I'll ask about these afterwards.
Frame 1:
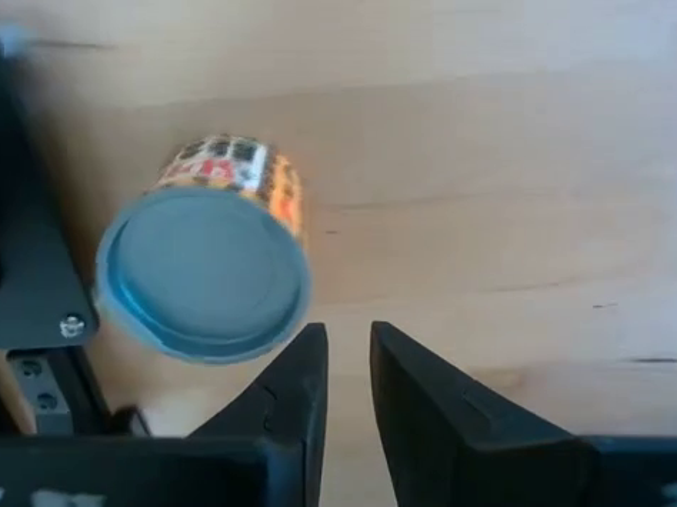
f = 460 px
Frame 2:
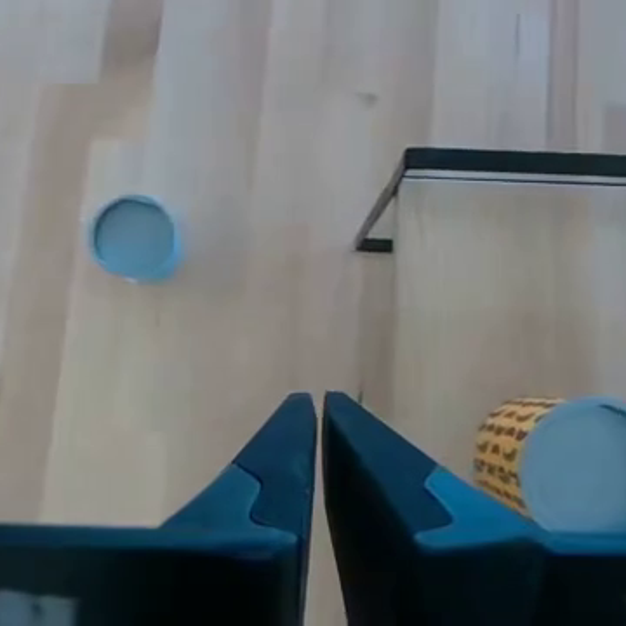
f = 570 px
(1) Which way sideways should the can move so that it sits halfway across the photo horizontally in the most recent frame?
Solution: Left.
